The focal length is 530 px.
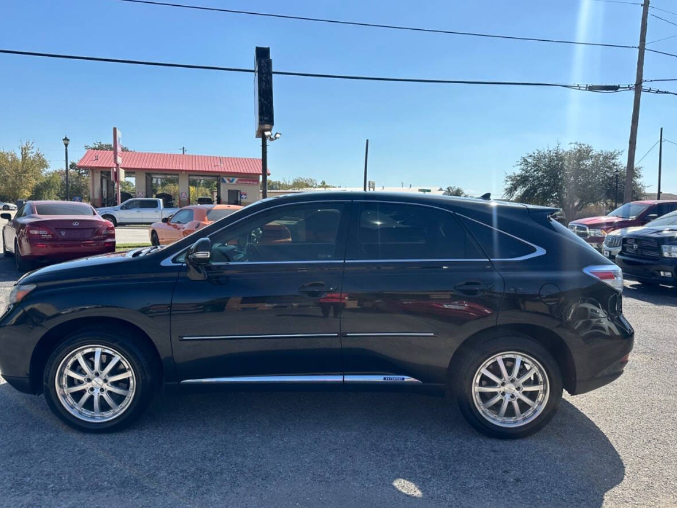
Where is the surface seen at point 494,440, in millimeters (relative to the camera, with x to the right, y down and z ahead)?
(1145, 1365, 3831)

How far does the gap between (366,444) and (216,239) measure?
184 centimetres

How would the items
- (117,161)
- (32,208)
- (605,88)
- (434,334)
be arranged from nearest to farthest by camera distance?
1. (434,334)
2. (32,208)
3. (605,88)
4. (117,161)

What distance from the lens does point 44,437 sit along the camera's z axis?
3.80 m

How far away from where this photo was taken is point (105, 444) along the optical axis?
12.2 feet

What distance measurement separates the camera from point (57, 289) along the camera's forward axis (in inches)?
151

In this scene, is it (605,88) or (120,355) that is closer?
(120,355)

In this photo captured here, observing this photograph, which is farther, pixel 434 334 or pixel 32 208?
pixel 32 208

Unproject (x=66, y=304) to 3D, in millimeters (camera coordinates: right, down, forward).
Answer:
(-1934, 359, 3785)

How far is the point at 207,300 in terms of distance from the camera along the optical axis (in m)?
3.77

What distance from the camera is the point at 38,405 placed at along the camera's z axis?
4.34 metres

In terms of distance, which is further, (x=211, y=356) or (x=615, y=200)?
(x=615, y=200)

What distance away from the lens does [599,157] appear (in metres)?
37.3

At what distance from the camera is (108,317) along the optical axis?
12.4 ft

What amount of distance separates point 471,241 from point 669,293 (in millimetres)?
8480

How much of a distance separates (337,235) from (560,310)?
171 centimetres

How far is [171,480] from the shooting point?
3.24m

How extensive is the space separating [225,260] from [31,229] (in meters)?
8.47

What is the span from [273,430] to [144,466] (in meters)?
0.93

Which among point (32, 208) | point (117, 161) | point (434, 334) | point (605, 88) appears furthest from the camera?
point (117, 161)

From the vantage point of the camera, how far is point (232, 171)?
135 ft

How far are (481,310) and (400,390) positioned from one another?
0.83m

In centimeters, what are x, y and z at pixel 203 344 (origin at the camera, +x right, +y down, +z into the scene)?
(-97, 65, 380)
